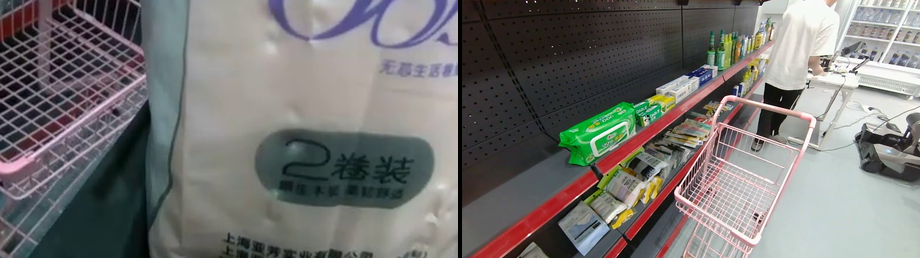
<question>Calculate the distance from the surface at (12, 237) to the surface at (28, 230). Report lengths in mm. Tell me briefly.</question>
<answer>49 mm</answer>
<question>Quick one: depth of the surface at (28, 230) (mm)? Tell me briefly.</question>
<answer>I'd say 1085 mm.</answer>
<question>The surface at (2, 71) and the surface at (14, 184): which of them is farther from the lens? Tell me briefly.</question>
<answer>The surface at (2, 71) lies farther out.</answer>
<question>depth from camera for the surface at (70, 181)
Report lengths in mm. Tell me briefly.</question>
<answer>Close to 1180 mm.</answer>
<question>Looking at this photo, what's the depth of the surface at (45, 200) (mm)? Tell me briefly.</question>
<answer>I'd say 1145 mm.</answer>
